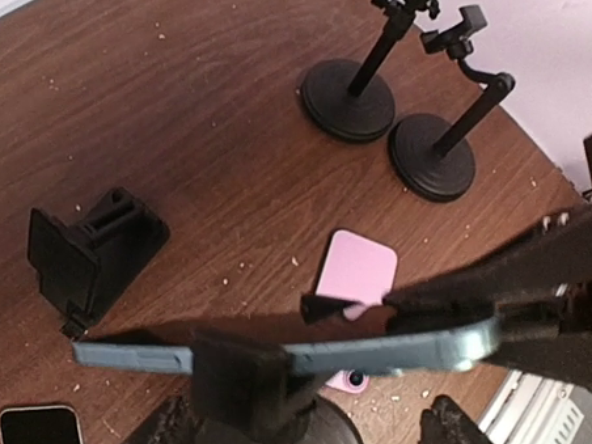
Does nudging the pink phone at (360, 266) toward the right edge of the picture mean closing in on the dark phone at (39, 434) sideways?
no
After a 180-degree roll of the camera about its lens axis, is the dark phone at (39, 434) pictured to the right or left of the pink phone at (360, 266)?
right
If a radar at the camera scanned the scene, which of the dark phone at (39, 434) or the pink phone at (360, 266) would give the shorter echo delay?
the dark phone
Comparing closeness to the camera, which of these claims is a mistake: the pink phone at (360, 266) is nearer or the dark phone at (39, 434) is nearer?
the pink phone is nearer
